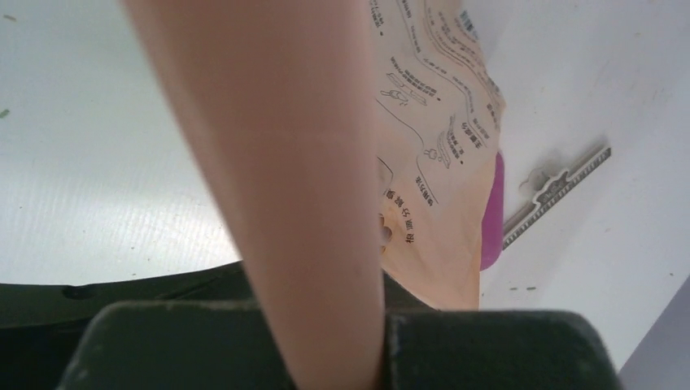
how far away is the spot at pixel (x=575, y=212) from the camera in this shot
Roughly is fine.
Estimated at 38 cm.
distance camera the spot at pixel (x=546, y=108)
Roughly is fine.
I'd say 33 cm.
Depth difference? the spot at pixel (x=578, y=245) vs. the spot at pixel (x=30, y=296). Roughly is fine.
Just about 30 cm.
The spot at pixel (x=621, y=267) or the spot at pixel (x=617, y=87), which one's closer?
I'd say the spot at pixel (x=617, y=87).
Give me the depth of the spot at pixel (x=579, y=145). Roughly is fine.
I'd estimate 35 cm.
